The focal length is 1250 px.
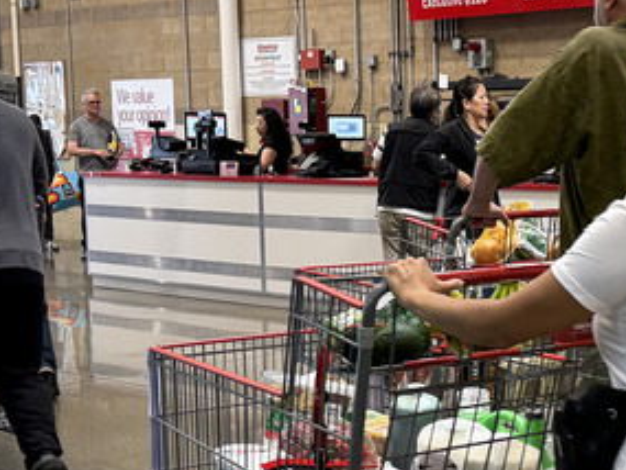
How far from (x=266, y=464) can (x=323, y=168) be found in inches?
270

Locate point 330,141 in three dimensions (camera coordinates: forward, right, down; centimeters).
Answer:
(937, 14, -69)

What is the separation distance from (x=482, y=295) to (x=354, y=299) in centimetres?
80

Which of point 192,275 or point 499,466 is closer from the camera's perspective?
point 499,466

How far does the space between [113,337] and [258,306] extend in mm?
1475

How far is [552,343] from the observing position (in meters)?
2.45

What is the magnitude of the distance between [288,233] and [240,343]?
6.28 meters

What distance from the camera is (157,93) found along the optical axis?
47.1ft

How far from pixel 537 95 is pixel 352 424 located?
1243 mm

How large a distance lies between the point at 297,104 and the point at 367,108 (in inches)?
57.6

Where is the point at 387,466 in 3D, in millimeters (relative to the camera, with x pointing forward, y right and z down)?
(2288, 137, 424)

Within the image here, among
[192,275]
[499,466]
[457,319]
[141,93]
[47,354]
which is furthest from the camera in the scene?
[141,93]

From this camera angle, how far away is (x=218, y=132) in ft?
42.0

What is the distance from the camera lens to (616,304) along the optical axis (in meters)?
1.67

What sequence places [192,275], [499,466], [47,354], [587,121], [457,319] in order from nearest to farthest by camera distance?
[457,319]
[499,466]
[587,121]
[47,354]
[192,275]

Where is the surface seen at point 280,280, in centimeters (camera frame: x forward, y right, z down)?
(944, -24, 34)

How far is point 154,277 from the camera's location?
1046 cm

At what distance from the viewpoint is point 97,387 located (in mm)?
6665

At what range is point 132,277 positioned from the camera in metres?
10.7

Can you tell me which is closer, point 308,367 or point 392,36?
point 308,367

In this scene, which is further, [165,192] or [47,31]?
[47,31]

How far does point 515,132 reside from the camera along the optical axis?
3.10m

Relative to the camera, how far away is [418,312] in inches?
76.8
